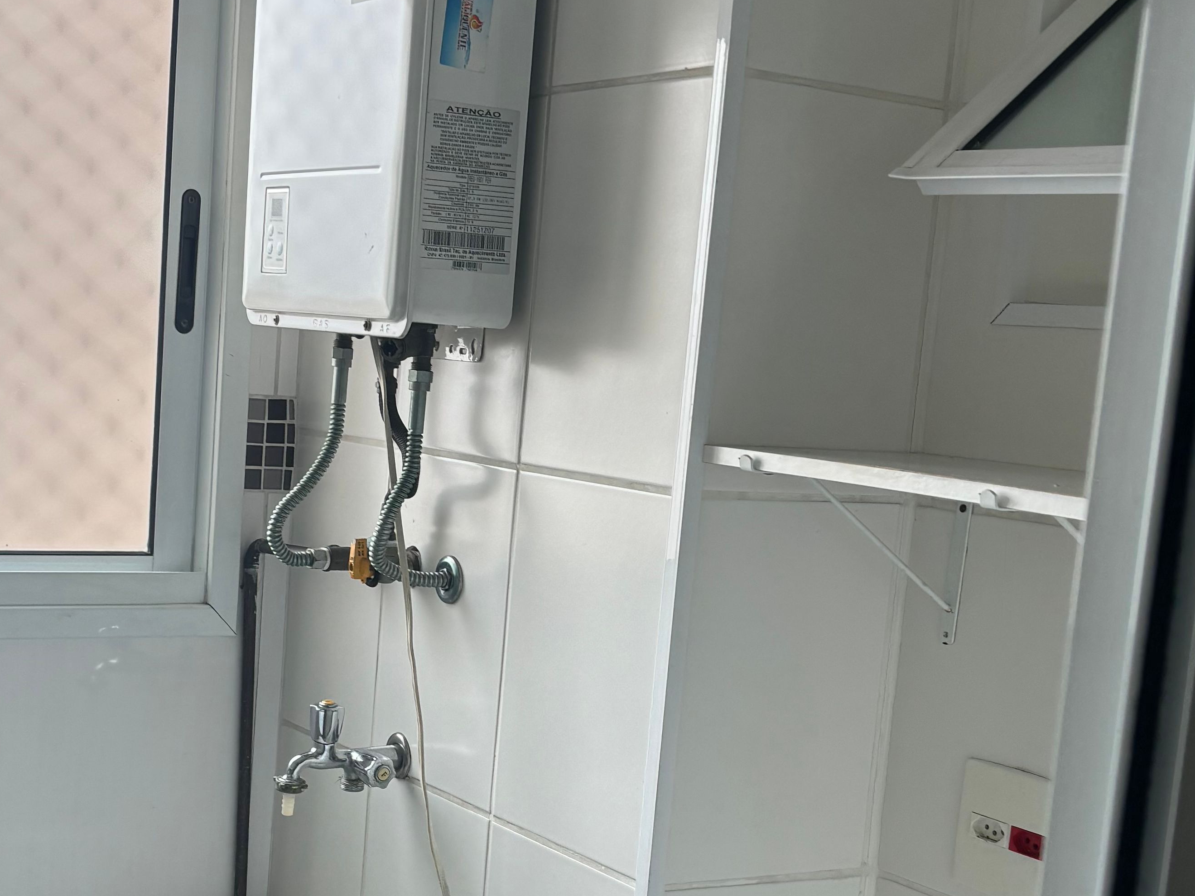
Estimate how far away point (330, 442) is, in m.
1.963
